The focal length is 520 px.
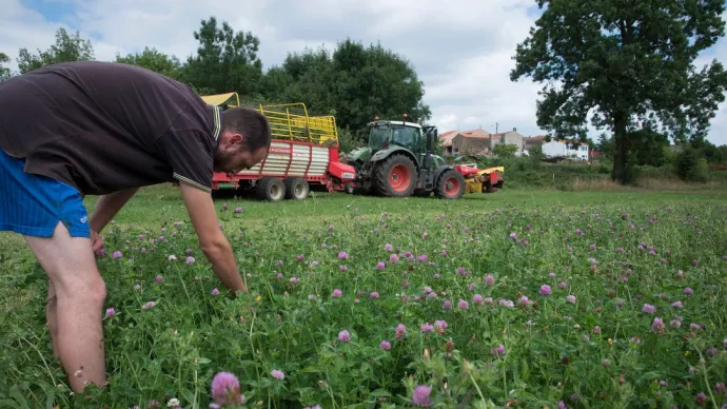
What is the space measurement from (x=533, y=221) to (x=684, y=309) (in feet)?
12.6

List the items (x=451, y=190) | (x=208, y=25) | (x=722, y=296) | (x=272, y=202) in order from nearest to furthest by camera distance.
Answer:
(x=722, y=296) → (x=272, y=202) → (x=451, y=190) → (x=208, y=25)

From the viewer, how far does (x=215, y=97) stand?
47.3 feet

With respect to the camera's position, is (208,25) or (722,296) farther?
(208,25)

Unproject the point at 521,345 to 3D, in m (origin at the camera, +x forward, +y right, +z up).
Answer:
(1.92, 0.59, -0.52)

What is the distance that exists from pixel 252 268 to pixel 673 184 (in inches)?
1316

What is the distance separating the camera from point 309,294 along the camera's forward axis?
7.76 feet

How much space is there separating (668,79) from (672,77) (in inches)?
8.2

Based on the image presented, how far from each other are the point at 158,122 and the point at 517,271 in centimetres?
215

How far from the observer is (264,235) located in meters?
4.23

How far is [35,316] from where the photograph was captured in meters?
2.85

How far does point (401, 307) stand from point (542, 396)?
654mm

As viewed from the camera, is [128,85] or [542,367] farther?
[128,85]

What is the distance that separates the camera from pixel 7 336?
256 centimetres

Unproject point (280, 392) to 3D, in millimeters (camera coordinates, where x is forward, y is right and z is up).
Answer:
(1771, -284, -645)

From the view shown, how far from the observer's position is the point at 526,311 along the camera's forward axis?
222cm

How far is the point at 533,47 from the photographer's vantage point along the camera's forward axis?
31.8 m

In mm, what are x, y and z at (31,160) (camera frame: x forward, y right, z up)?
(2102, -1353, 178)

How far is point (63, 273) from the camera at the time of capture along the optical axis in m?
2.08

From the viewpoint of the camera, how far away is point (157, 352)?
5.90 feet

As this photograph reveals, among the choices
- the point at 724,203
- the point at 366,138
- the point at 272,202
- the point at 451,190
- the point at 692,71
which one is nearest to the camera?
the point at 724,203

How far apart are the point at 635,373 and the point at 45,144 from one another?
246 cm

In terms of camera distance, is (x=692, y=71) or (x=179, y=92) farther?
(x=692, y=71)
